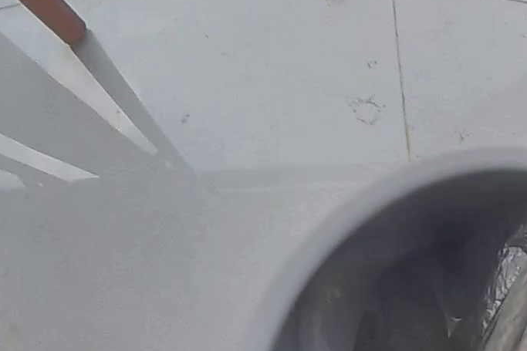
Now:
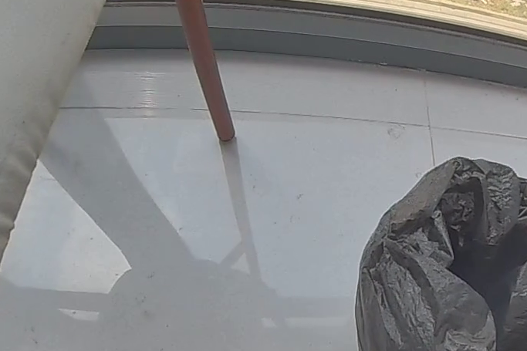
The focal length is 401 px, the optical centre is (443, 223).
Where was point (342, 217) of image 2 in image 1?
[250, 145]
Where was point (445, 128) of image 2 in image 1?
out of view
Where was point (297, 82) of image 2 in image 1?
out of view
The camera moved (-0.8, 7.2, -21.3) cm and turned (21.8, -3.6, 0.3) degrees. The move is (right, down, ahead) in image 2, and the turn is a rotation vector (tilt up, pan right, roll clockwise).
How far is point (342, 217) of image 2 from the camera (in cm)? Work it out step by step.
Match in image 1: (250, 145)
Lens distortion: too large to triangulate
Depth by eye ≈ 55.9 cm
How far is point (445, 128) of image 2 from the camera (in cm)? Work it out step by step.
Match in image 1: out of view, so can't triangulate
Depth by eye ≈ 69.3 cm
